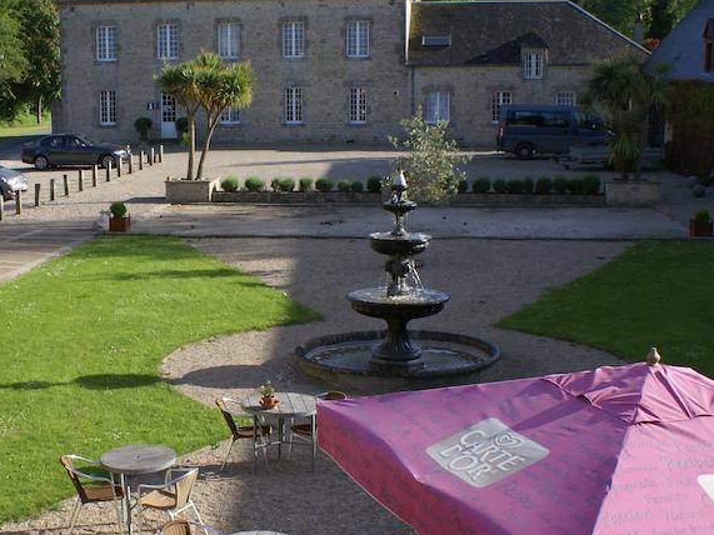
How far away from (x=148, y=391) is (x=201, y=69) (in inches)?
801

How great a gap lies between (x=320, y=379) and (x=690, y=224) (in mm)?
15481

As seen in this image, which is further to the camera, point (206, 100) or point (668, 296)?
point (206, 100)

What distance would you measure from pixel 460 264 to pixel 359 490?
13.3 metres

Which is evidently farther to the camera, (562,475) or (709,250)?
(709,250)

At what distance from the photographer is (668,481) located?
681 cm

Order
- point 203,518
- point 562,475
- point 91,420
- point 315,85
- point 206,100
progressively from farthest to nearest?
point 315,85
point 206,100
point 91,420
point 203,518
point 562,475

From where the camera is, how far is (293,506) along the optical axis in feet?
39.0

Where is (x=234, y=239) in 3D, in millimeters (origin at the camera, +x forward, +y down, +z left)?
(28503, -669, 2909)

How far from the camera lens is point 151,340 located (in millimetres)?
18294

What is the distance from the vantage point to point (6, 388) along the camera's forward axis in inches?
607

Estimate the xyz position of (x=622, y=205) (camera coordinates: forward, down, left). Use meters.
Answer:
(34.67, -1.72, -7.29)

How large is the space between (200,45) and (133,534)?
4217 centimetres

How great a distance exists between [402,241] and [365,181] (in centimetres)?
2154

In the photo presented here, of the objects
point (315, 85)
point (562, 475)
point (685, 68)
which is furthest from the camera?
point (315, 85)

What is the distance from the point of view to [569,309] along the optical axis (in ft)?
69.0

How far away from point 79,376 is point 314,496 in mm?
5181

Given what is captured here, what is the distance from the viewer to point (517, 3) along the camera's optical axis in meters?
52.9

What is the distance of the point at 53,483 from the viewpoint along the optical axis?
12143 millimetres

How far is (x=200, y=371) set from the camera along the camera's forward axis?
16646mm

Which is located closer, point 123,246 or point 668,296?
point 668,296

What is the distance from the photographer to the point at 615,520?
6425 millimetres

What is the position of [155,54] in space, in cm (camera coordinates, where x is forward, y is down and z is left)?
(5150, -921, 867)
